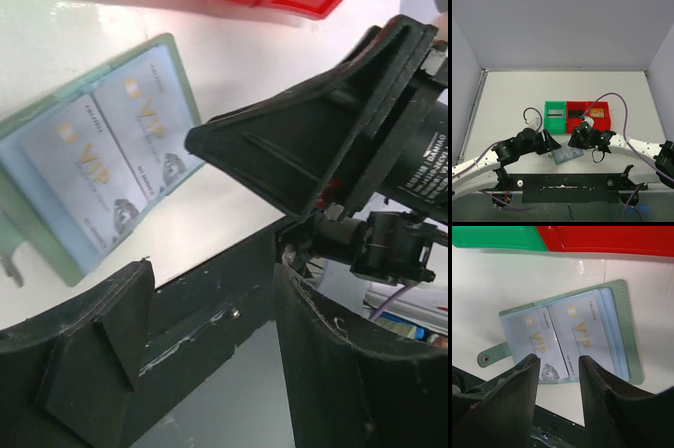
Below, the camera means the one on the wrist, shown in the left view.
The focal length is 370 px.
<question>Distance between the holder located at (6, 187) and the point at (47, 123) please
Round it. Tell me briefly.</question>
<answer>The estimated distance from the point at (47, 123) to the holder located at (6, 187) is 4 cm.</answer>
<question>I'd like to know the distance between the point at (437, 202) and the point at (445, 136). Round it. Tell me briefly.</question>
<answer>A string stretched from the point at (437, 202) to the point at (445, 136) would measure 3 cm.</answer>
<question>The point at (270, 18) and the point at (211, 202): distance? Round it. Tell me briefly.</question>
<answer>Measured point to point, the point at (270, 18) and the point at (211, 202) are 18 cm apart.</answer>
